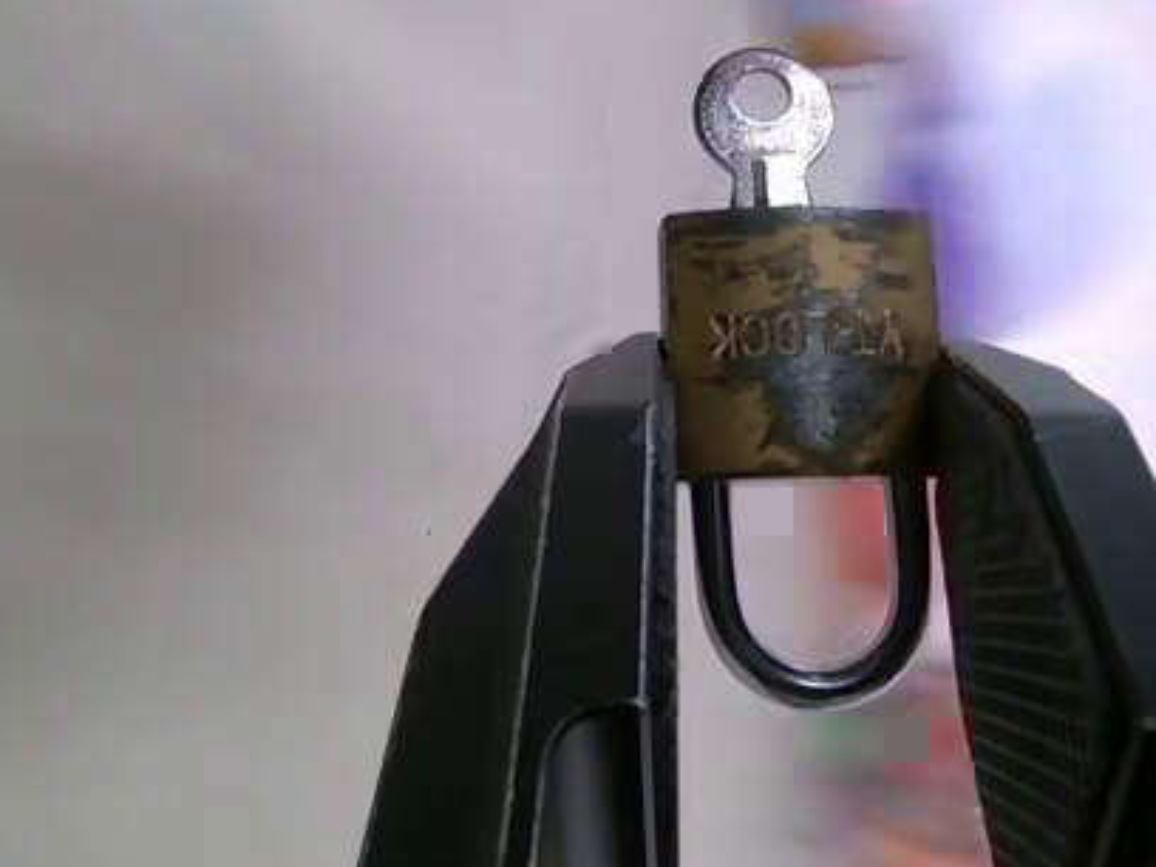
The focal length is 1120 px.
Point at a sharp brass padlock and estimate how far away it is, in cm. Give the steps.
Pixel: (797, 307)
Edge pixels: (665, 266), (931, 260)
Apparent size = sqrt((931 - 665)^2 + (266 - 260)^2) = 266 px
True size ≈ 2.3 cm
Distance = focal length * true size / apparent size = 1120 * 2.3 / 266 = 9.7 cm
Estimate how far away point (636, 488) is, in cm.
7.2
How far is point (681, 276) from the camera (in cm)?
9.7
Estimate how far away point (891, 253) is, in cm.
9.7
